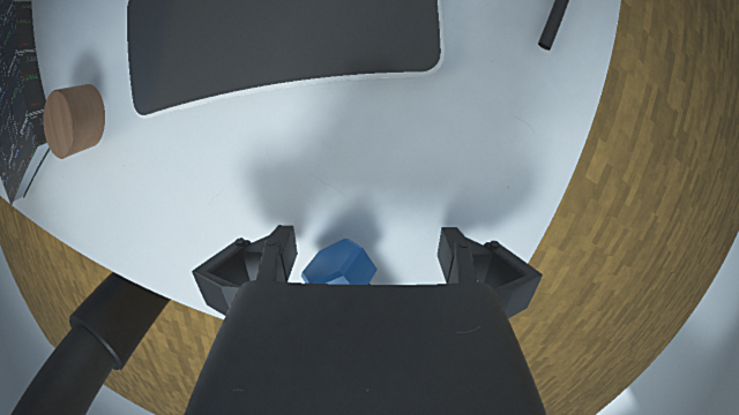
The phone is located 9.9 cm from the end effector's fingertips.
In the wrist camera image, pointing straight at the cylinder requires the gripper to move up.
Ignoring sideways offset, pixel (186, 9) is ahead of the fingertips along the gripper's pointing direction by 0.7 cm.
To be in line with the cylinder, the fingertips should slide 16.0 cm to the left.
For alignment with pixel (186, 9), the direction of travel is left.
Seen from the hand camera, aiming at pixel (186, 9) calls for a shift up.
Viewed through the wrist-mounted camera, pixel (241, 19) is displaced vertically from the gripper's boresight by 10.6 cm up.
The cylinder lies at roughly 8.9 cm from the camera.
